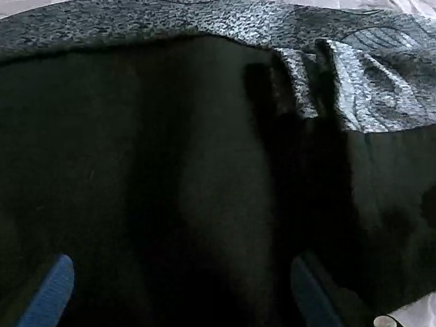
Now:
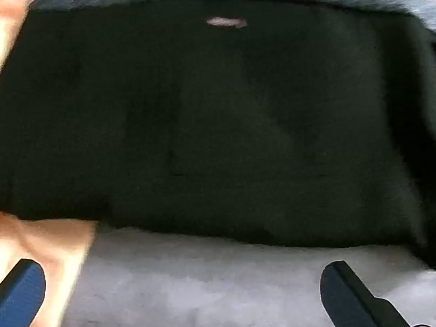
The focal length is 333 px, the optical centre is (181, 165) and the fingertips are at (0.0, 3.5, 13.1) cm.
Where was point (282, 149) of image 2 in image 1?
out of view
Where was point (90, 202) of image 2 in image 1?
out of view
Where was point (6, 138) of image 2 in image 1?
out of view
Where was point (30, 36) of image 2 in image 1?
out of view
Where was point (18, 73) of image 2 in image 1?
out of view
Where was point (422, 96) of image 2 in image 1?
[186, 160]
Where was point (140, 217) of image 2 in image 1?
out of view
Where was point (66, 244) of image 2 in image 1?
out of view
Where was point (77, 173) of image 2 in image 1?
out of view
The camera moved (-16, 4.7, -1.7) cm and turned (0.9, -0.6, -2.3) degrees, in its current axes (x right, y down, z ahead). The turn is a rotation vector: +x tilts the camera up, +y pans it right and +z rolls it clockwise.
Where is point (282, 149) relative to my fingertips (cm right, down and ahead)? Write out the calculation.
In image 1: out of view, so can't triangulate
Depth ≈ 18.1 cm
Right of the camera ≈ 5.7 cm
Down from the camera ≈ -0.9 cm
Offset = (right, down, depth) - fingertips = (5.7, -0.9, 18.1) - (0.0, 3.5, 13.1) = (5.7, -4.4, 5.0) cm
Would closing now pinch that exact spot? no
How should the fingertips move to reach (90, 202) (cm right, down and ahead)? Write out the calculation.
In image 1: out of view, so can't triangulate
Depth ≈ 17.4 cm
Right of the camera ≈ -4.9 cm
Down from the camera ≈ 2.0 cm
Offset = (right, down, depth) - fingertips = (-4.9, 2.0, 17.4) - (0.0, 3.5, 13.1) = (-4.9, -1.5, 4.3) cm
Would closing now pinch that exact spot? no
